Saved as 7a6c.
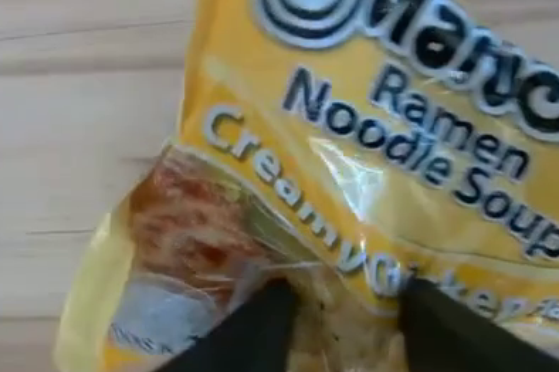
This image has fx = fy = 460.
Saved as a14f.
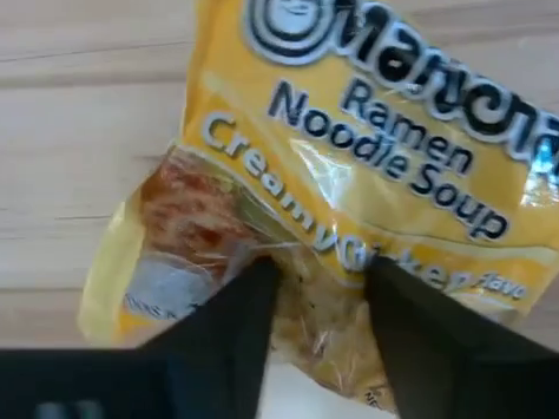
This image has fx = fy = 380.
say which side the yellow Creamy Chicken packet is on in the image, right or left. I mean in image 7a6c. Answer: right
